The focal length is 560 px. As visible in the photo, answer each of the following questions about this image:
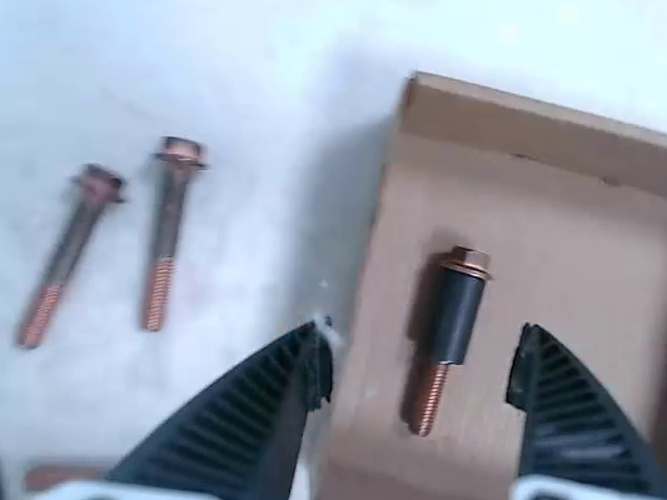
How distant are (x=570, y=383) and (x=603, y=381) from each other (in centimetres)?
14.6

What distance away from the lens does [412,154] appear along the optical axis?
0.224 m

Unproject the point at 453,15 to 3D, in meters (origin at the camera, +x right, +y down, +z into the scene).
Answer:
(0.049, -0.096, 0.229)

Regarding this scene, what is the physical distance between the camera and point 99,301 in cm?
22.5

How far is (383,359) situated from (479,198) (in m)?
0.076

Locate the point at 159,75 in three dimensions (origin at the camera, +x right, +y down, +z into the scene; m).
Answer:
(-0.068, -0.068, 0.226)

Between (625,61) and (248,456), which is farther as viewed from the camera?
(625,61)

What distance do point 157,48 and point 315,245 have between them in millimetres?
99

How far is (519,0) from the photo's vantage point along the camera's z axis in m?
0.230

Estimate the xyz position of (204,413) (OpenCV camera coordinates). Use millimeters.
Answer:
(-22, 28, 99)

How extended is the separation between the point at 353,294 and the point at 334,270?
0.040 feet

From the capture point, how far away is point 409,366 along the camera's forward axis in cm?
22.5

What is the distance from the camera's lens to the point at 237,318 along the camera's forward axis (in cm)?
22.6

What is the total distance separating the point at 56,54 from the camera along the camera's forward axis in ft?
0.737

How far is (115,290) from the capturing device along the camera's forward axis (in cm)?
22.5

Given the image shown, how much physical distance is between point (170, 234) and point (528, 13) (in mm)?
171

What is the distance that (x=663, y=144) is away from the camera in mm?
174

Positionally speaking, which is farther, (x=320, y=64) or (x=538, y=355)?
(x=320, y=64)

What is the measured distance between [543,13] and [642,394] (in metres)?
0.164

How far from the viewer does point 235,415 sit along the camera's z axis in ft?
0.327
